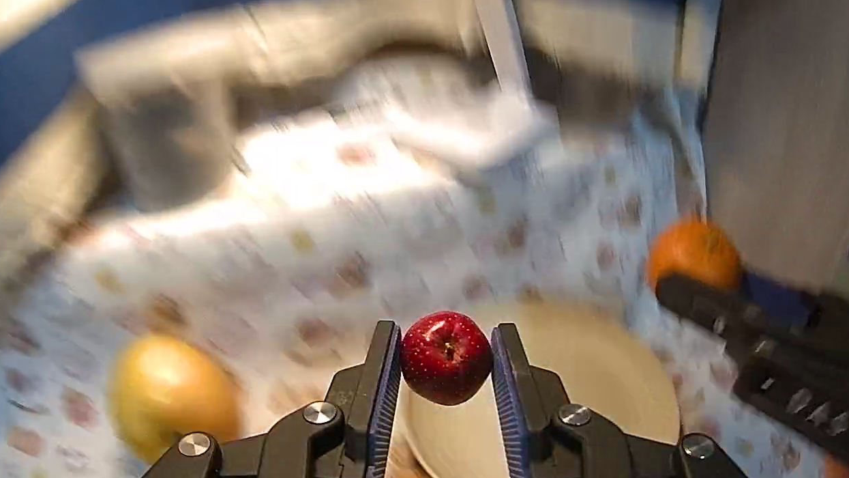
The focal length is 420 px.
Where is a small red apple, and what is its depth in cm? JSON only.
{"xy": [445, 366], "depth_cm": 10.9}
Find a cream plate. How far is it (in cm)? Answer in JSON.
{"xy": [607, 384], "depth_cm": 28.5}
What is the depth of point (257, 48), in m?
0.242
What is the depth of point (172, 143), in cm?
20.2
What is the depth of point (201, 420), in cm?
19.4
